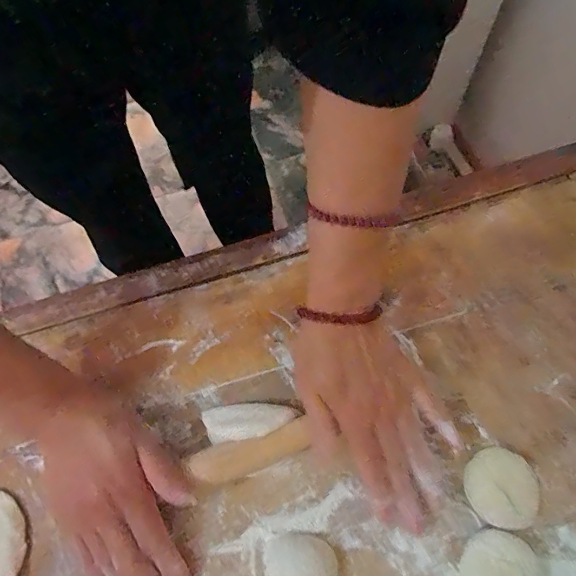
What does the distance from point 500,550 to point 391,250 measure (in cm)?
26.4

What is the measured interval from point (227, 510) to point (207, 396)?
0.10m

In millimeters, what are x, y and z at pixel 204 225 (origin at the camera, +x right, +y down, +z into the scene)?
(-238, -177, 1201)

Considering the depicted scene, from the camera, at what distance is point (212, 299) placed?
416 mm

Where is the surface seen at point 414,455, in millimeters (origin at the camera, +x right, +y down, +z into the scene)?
(96, 128, 312)

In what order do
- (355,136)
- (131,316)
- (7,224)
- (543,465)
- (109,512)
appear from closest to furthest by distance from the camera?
(355,136)
(109,512)
(543,465)
(131,316)
(7,224)

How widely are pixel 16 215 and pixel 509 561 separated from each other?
1.36 m

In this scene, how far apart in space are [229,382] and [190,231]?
2.859 ft

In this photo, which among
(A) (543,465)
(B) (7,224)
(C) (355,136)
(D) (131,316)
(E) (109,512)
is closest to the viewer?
(C) (355,136)

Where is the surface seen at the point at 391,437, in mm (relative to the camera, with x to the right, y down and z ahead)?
(78, 113, 309)

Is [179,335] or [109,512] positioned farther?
[179,335]

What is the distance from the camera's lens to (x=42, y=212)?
1.21 meters

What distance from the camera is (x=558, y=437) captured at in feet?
1.12

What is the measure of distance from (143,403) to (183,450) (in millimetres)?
56

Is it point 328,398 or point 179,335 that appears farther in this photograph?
point 179,335

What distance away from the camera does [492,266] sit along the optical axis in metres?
0.42

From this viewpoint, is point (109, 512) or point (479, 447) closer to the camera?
point (109, 512)

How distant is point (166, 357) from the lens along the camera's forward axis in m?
0.39

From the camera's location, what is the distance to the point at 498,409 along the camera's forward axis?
1.162 ft

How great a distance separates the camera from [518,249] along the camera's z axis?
1.383 feet

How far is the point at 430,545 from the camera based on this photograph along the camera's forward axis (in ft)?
1.04

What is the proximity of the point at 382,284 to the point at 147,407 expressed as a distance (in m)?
0.24

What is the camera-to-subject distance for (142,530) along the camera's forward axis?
11.99 inches
